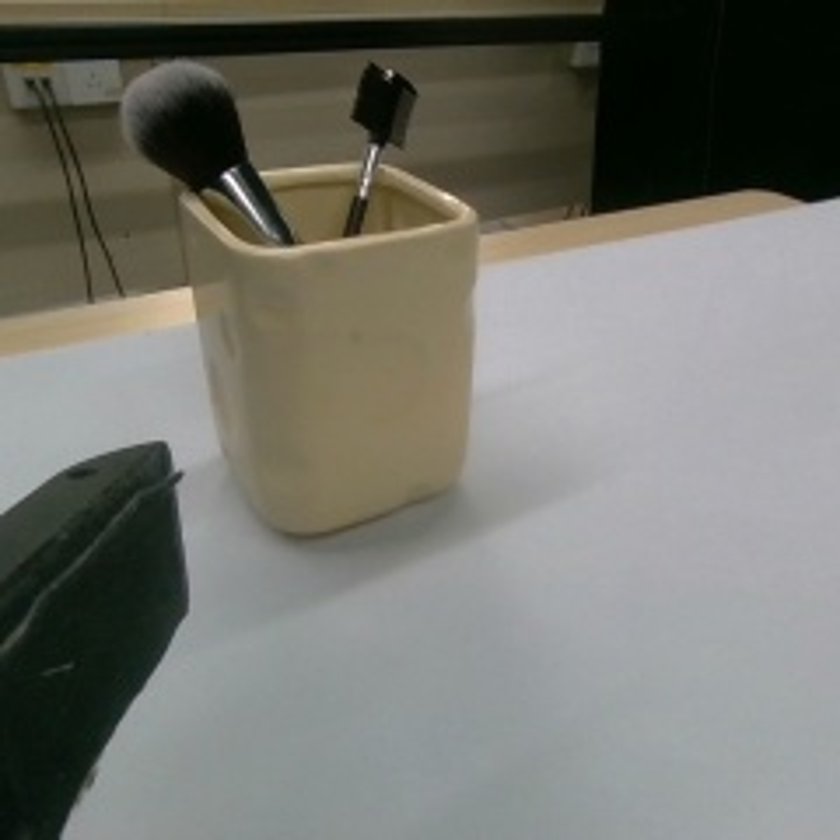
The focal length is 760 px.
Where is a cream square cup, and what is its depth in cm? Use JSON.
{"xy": [334, 316], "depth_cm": 22.3}
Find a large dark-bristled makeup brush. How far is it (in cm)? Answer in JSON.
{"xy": [180, 117], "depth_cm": 23.6}
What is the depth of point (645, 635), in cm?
23.9
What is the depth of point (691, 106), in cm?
143.4
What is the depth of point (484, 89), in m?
1.65
